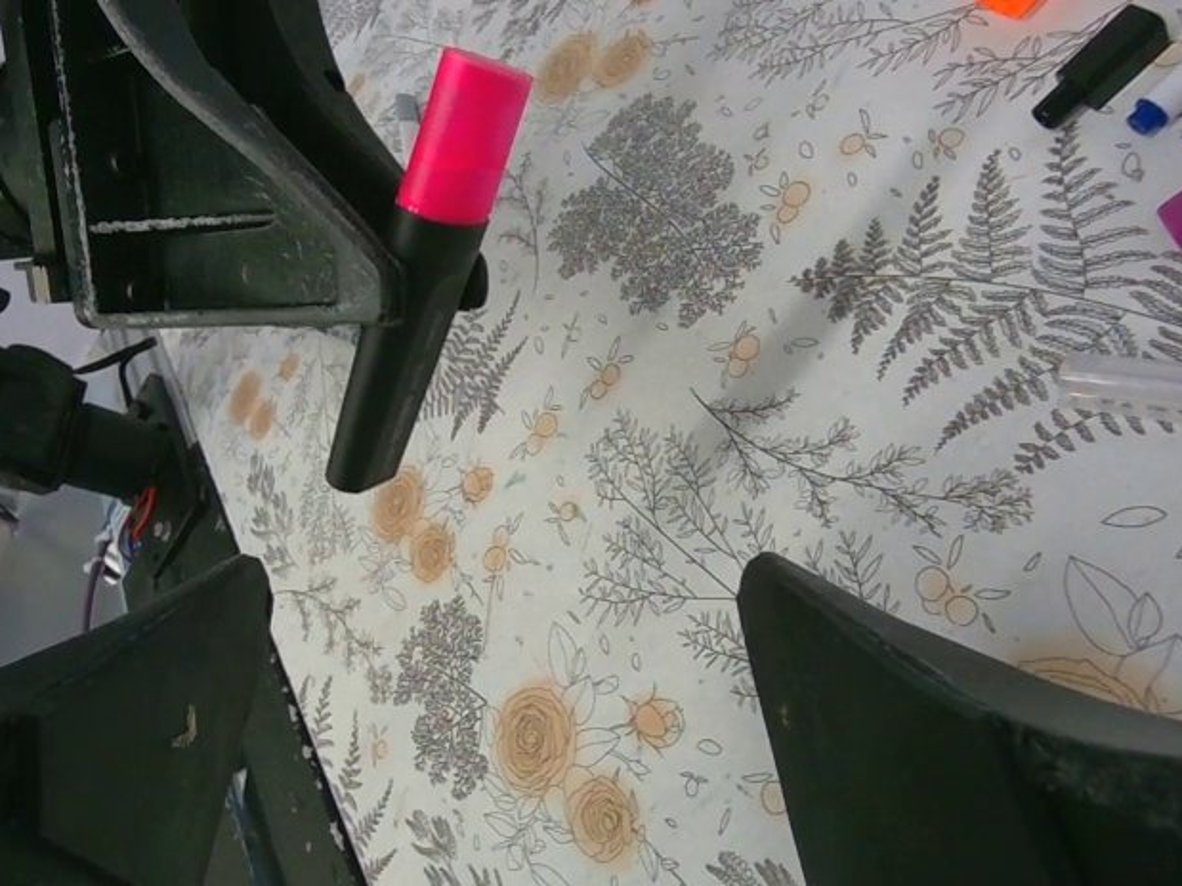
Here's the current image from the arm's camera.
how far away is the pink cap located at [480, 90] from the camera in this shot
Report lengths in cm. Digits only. 16.5
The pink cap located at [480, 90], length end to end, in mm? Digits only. 33
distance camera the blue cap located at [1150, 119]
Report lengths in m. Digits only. 0.220
